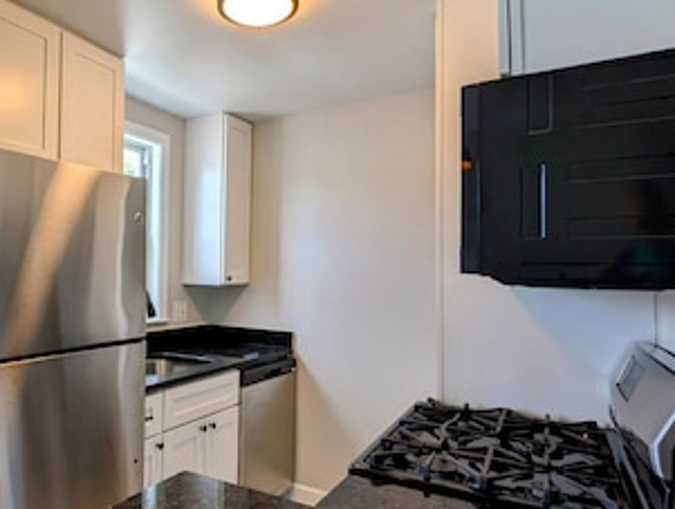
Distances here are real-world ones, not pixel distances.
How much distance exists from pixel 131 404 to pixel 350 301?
173 centimetres

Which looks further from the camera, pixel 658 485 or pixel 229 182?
pixel 229 182

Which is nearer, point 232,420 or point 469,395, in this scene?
point 469,395

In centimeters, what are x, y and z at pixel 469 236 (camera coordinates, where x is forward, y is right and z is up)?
(166, 34, 5)

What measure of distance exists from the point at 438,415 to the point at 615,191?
0.96 m

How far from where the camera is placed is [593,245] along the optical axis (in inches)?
47.3

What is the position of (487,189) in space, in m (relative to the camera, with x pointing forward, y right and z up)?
(1.30, 0.30, 0.14)

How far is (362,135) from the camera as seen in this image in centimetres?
331

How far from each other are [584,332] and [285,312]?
6.29 feet

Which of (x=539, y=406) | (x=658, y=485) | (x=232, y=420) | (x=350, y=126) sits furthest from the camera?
(x=350, y=126)

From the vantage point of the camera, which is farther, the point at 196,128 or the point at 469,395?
the point at 196,128

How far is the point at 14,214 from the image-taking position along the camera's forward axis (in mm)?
1348

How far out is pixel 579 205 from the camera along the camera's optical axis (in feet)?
3.97

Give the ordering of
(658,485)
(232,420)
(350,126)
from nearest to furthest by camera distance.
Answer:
(658,485)
(232,420)
(350,126)

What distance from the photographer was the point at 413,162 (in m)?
3.18

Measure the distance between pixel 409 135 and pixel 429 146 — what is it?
0.44 feet

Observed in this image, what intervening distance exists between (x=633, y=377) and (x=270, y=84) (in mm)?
2111

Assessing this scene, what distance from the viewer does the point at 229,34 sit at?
2272 mm

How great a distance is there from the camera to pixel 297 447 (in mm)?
3393

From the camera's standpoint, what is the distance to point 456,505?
1191 mm

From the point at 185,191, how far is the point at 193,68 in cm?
97

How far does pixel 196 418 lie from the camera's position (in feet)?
8.09

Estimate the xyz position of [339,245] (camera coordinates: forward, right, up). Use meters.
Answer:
(3.36, -0.03, 0.05)
